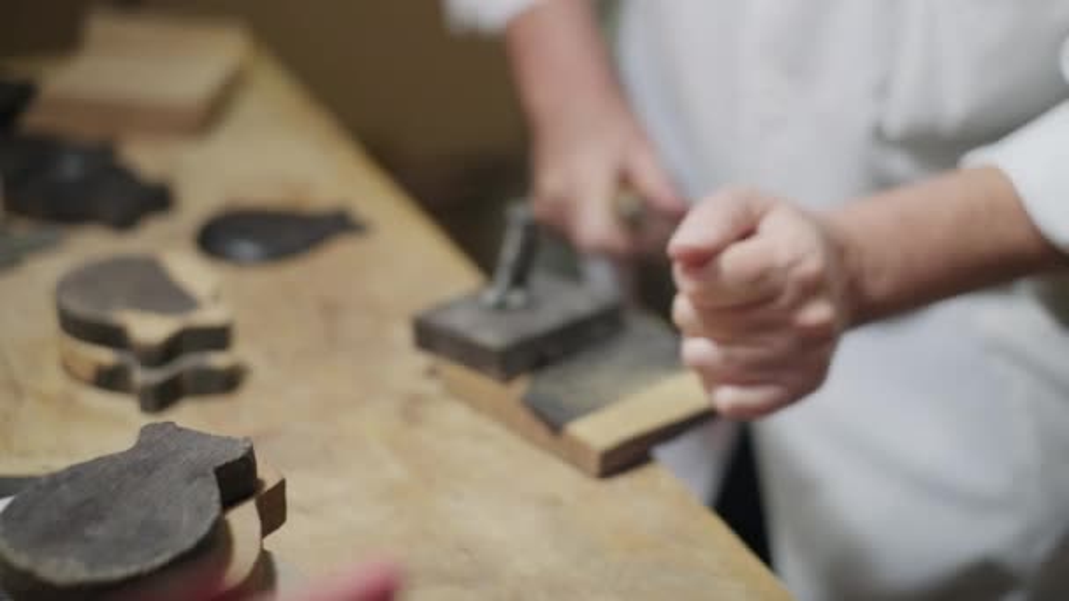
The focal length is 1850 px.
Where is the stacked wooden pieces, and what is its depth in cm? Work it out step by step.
Pixel: (568, 373)
Edge pixels: (414, 324), (705, 415)
Size in the image = √((705 − 414)² + (415 − 324)²) = 305 px
Actual size ≈ 14.7 cm
Depth = focal length × actual size / size in the image = 1850 × 14.7 / 305 = 89.2 cm
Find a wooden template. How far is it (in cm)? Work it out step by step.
Pixel: (591, 403)
Edge pixels: (443, 382), (707, 403)
Size in the image = √((707 − 443)² + (403 − 382)²) = 265 px
Actual size ≈ 12.4 cm
Depth = focal length × actual size / size in the image = 1850 × 12.4 / 265 = 86.6 cm
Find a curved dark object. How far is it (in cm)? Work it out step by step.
Pixel: (145, 306)
Edge pixels: (57, 296), (231, 317)
Size in the image = √((231 − 57)² + (317 − 296)²) = 175 px
Actual size ≈ 8.4 cm
Depth = focal length × actual size / size in the image = 1850 × 8.4 / 175 = 88.8 cm
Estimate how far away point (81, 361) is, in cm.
88.0
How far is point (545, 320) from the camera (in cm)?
90.5
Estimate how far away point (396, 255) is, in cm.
104.1
